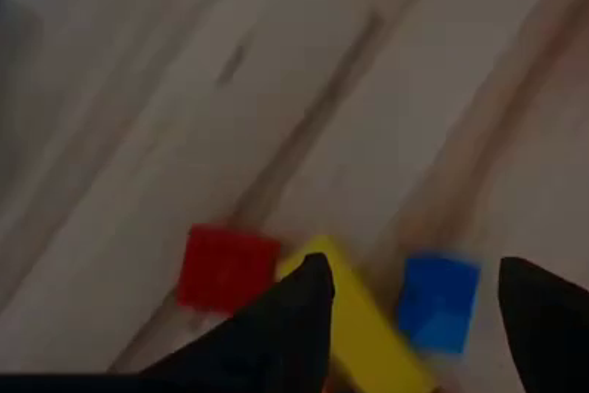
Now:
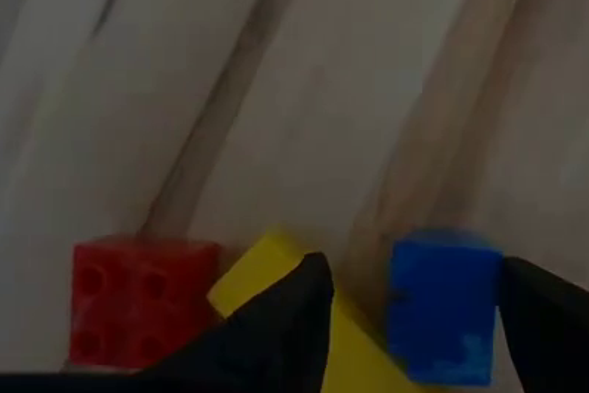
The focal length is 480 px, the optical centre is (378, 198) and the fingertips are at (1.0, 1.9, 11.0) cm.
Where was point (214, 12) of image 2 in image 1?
[303, 80]
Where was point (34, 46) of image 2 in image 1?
[175, 88]
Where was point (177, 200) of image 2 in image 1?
[257, 205]
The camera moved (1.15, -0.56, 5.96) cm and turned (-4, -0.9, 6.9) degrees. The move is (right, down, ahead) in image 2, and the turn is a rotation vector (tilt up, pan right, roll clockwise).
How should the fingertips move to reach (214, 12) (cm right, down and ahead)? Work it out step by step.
Match in image 1: (303, 80)
Lens distortion: small
With the camera's turn undone = (303, 80) rotated by (4, 0.9, -6.9) degrees = (293, 54)
Parallax in x = 293 - 214 = 79 px
Pixels from centre = 293 - 378 = -85 px
Depth = (focal length * move right - pixels from centre * move ahead) / parallax = (480 * 1.15 - (-85) * 5.96) / 79 = (552 - (-506.6)) / 79 = 1058.6 / 79 = 13.4 cm
Right of the camera = (x - centre x) * depth / focal length = (214 - 378) * 13.4 / 480 = -4.6 cm
Down from the camera = (y - centre y) * depth / focal length = (12 - 198) * 13.4 / 480 = -5.2 cm
From the fingertips = (right, down, depth) - fingertips = (-4.6, -5.2, 13.4) - (1.0, 1.9, 11.0) = (-5.6, -7.1, 2.4) cm
Between the fingers? no
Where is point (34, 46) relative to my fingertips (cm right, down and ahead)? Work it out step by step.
Match in image 1: (175, 88)
Lens distortion: small
With the camera's turn undone = (175, 88) rotated by (4, 0.9, -6.9) degrees = (167, 78)
Parallax in x = 167 - 34 = 133 px
Pixels from centre = 167 - 378 = -211 px
Depth = (focal length * move right - pixels from centre * move ahead) / parallax = (480 * 1.15 - (-211) * 5.96) / 133 = (552 - (-1257.56)) / 133 = 1809.56 / 133 = 13.6 cm
Right of the camera ≈ -9.9 cm
Down from the camera ≈ -4.4 cm
From the fingertips = (right, down, depth) - fingertips = (-9.9, -4.4, 13.6) - (1.0, 1.9, 11.0) = (-10.9, -6.3, 2.6) cm
Between the fingers? no
